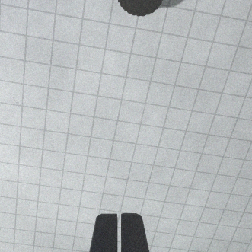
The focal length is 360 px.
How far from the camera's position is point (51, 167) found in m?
0.251

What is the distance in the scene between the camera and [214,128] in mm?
238

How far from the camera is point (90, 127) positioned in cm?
23.6

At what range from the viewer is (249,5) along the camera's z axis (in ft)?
0.652

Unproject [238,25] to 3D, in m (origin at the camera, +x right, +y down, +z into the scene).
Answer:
(0.064, -0.057, 0.204)

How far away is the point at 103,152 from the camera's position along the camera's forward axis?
24.5 centimetres

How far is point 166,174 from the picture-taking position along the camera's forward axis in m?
0.256

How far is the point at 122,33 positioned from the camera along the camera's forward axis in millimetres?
205

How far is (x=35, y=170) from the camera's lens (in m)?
0.252

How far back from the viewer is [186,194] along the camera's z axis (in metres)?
0.265
